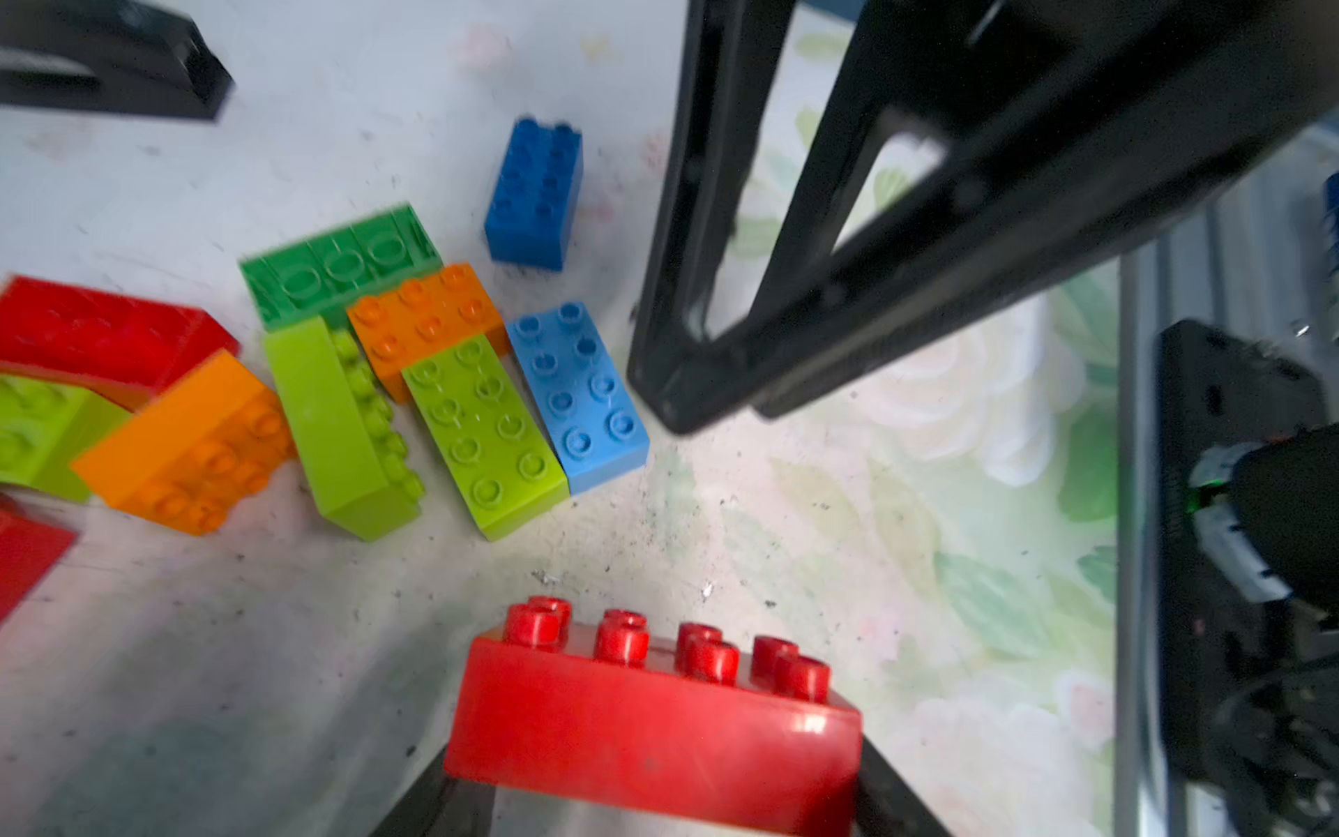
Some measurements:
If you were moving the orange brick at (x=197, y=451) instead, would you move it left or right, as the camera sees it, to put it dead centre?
Right.
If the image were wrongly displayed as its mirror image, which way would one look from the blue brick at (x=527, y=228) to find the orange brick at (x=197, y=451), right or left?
Right.
